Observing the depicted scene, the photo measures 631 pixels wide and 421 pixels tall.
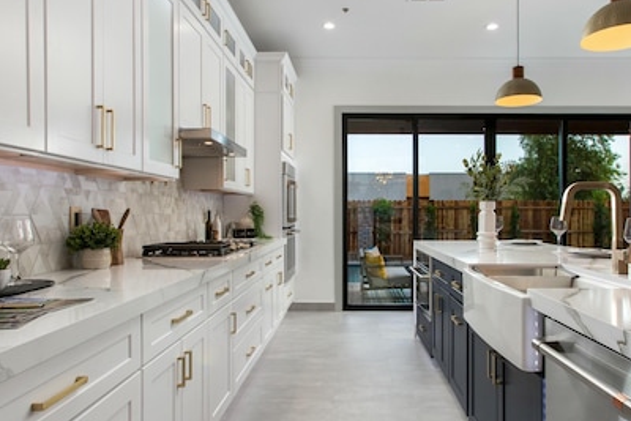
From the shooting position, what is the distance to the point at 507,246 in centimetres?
327

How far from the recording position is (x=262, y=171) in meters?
4.51

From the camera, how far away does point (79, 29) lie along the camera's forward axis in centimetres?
166

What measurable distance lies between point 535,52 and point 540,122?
831 mm

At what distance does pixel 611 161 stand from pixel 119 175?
210 inches

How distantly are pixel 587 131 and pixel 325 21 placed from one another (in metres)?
3.43

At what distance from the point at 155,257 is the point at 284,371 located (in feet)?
4.30

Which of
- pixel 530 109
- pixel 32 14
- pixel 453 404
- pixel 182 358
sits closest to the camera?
pixel 32 14

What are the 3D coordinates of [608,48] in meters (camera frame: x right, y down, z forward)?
(1.59, -0.88, 2.21)

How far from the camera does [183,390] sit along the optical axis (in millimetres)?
1792

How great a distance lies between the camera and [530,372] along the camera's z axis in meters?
1.39

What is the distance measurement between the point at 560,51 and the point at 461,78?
1.13m

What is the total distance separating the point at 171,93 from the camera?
254 centimetres

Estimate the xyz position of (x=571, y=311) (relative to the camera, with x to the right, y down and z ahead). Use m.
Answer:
(0.66, 0.26, 1.07)

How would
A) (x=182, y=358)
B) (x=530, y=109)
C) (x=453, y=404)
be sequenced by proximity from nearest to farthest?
(x=182, y=358) < (x=453, y=404) < (x=530, y=109)

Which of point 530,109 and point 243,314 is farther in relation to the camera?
point 530,109

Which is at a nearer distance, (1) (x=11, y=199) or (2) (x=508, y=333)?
(2) (x=508, y=333)

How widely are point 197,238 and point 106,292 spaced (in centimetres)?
235

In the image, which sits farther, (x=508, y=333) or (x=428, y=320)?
(x=428, y=320)

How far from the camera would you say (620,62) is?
4846 millimetres

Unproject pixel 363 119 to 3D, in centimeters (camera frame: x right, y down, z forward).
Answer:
(60, -110, 527)

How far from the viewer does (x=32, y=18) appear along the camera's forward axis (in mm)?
1424

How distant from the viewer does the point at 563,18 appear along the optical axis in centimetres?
391
